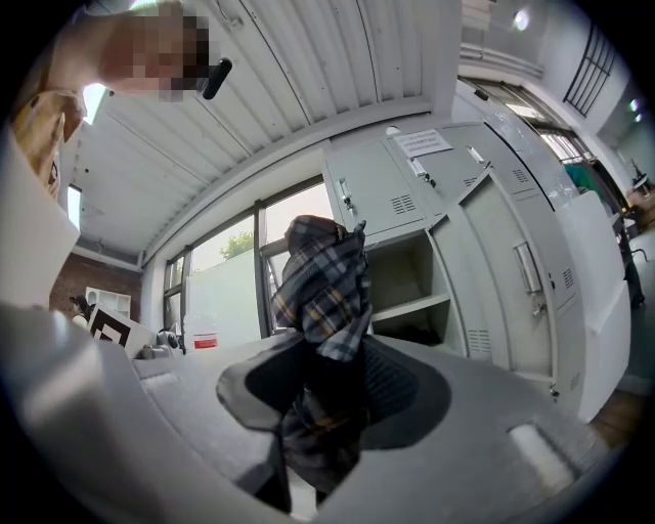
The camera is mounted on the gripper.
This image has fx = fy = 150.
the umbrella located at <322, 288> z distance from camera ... 3.9 inches
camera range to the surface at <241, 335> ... 56.4 inches
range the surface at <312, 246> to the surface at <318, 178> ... 69.8 inches
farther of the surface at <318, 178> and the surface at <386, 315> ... the surface at <318, 178>
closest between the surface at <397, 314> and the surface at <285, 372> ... the surface at <285, 372>
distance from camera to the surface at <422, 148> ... 19.7 inches
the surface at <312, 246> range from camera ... 4.3 inches
